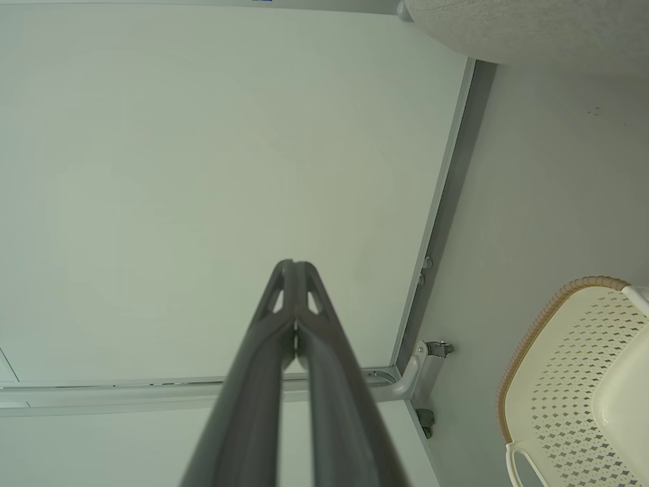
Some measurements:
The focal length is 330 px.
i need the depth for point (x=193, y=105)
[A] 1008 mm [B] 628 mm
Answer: B
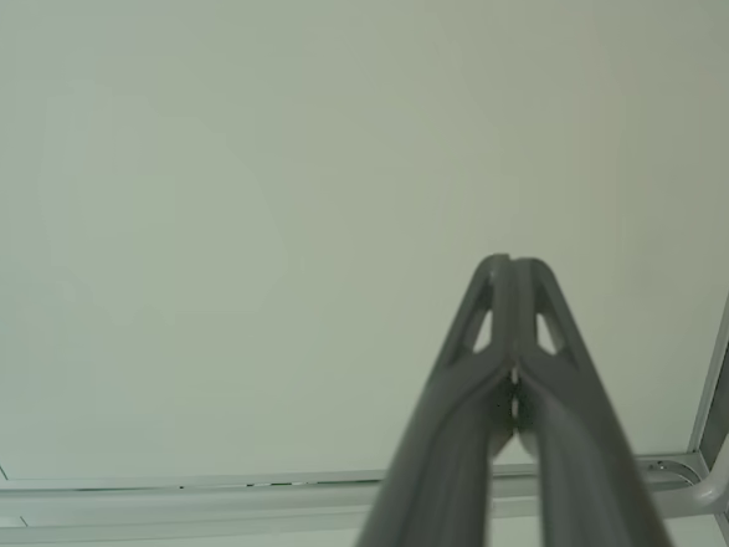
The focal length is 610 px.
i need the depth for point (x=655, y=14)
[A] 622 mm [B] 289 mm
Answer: A
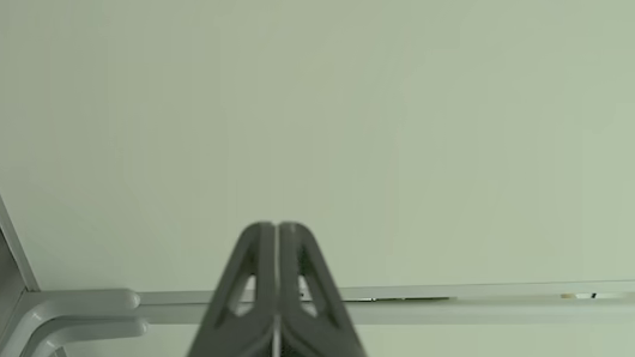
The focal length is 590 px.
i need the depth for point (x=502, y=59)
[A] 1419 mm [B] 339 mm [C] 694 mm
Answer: C
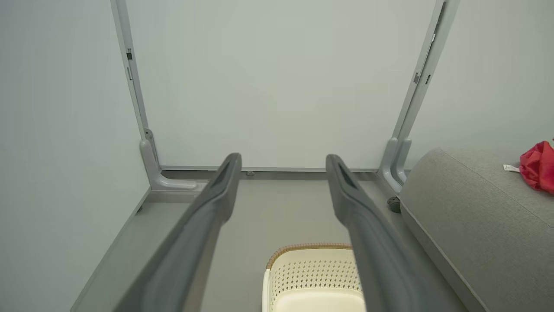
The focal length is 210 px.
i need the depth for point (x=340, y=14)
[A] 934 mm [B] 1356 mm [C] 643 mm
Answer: C
